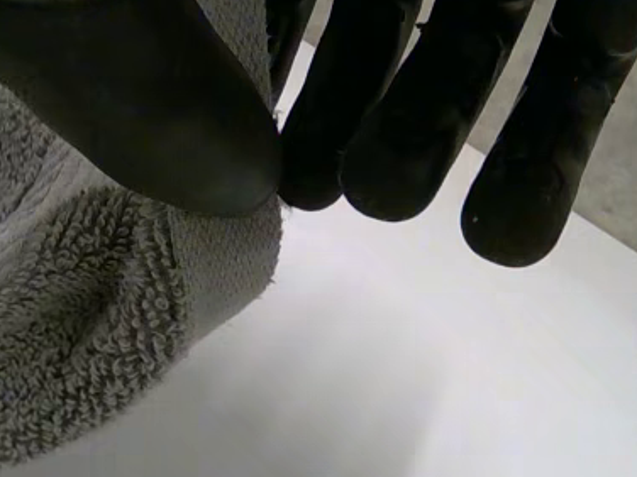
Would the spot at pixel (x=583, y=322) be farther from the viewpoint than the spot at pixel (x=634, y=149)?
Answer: no
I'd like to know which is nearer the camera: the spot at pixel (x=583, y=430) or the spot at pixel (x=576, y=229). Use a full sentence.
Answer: Measured from the camera, the closer of the spot at pixel (x=583, y=430) and the spot at pixel (x=576, y=229) is the spot at pixel (x=583, y=430).
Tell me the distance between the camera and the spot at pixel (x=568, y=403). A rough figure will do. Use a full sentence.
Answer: Along the camera's viewing axis, the spot at pixel (x=568, y=403) is 333 millimetres out.
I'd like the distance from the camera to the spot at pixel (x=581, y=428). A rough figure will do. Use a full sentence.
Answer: The scene depth at the spot at pixel (x=581, y=428) is 320 millimetres.
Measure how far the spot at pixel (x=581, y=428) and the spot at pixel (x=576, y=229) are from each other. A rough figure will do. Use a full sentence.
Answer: Between the spot at pixel (x=581, y=428) and the spot at pixel (x=576, y=229), the distance is 310 millimetres.
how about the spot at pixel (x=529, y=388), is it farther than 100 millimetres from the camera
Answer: yes
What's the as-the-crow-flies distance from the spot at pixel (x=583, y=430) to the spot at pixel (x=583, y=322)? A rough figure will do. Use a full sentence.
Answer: distance from the spot at pixel (x=583, y=430) to the spot at pixel (x=583, y=322) is roughly 121 millimetres
